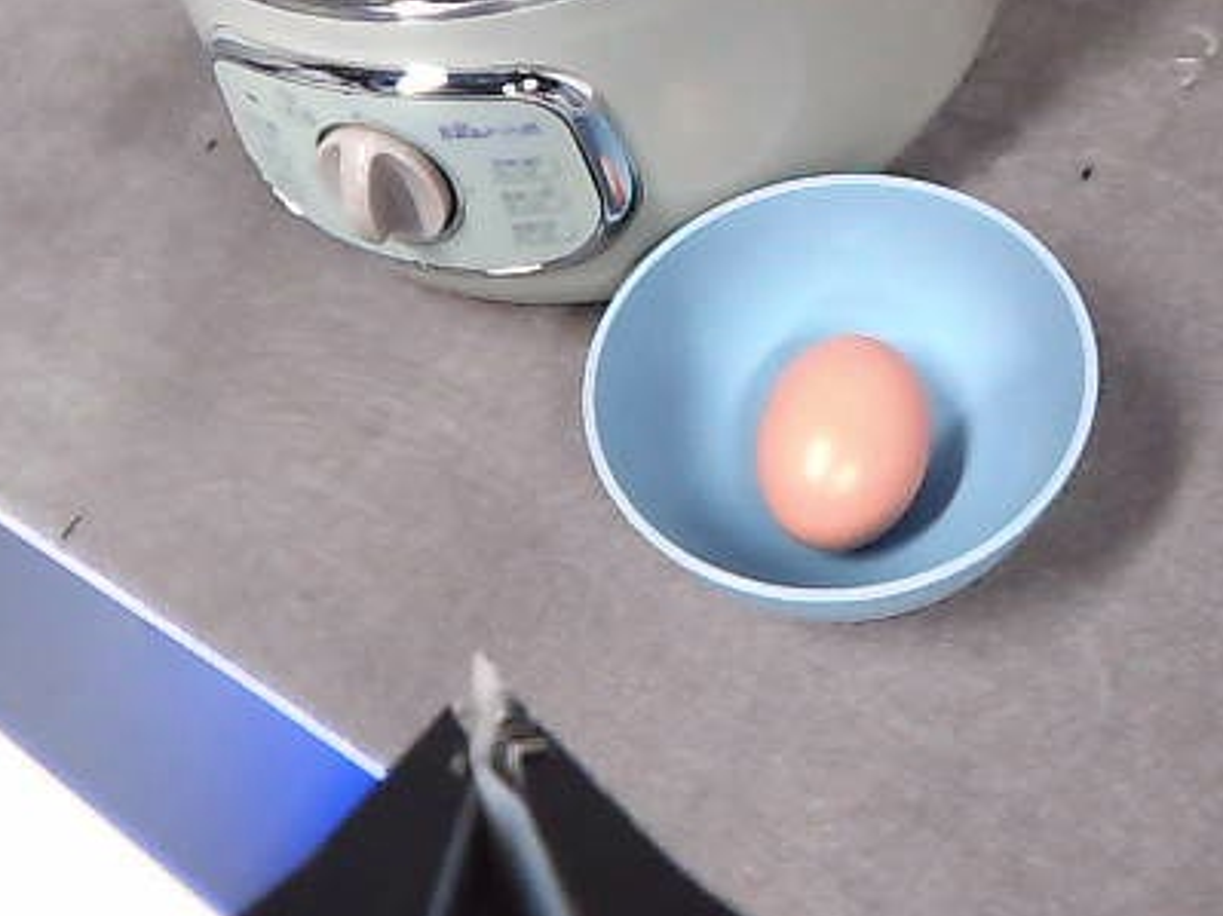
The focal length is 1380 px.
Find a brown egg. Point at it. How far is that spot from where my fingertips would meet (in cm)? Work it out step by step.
Where the fingertips would meet: at (485, 736), depth ≈ 13.4 cm
Brown egg: at (847, 439), depth ≈ 34.4 cm
Ahead = object depth − fingertip depth = 34.4 − 13.4 = 21.0 cm
Right of the fingertips ≈ 9.0 cm
Down from the fingertips ≈ -3.4 cm
Straight-line distance = √(ahead² + right² + down²) = √(21.0² + 9.0² + (-3.4)²) = 23.1 cm
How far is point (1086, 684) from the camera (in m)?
0.341
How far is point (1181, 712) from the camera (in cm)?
33.2
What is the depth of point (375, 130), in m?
0.349
